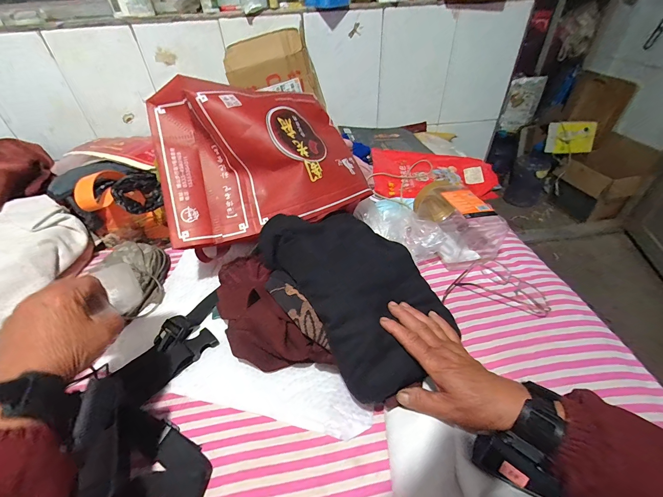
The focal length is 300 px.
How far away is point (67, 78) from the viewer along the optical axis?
75.0 centimetres

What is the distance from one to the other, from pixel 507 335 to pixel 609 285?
1.07 m

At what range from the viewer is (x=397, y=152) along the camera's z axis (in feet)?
2.63

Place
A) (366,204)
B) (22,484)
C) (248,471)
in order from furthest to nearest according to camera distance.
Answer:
(366,204), (248,471), (22,484)

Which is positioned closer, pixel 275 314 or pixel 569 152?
pixel 275 314

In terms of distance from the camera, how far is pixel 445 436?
322 mm

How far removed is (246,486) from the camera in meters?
0.33

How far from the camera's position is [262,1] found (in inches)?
27.92

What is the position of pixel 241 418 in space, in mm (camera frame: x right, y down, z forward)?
(-113, 213, 381)

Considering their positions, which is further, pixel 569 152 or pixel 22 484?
pixel 569 152

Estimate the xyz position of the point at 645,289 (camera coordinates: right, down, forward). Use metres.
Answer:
(1.110, 0.145, 1.074)

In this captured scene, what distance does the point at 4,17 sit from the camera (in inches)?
27.71

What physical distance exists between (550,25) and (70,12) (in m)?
1.93

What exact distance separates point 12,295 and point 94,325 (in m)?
0.33

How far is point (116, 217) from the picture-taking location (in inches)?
23.49

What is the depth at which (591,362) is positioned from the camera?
0.42 metres

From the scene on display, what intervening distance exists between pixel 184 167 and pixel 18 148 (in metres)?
0.62

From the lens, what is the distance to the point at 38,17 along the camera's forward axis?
709 millimetres

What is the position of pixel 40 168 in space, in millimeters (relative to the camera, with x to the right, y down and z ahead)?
(-704, -194, 736)

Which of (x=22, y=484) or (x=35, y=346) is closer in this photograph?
(x=22, y=484)

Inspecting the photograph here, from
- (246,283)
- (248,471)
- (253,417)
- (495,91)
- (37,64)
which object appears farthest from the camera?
(495,91)

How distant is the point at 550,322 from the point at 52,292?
61.2cm

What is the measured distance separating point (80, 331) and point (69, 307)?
25 millimetres
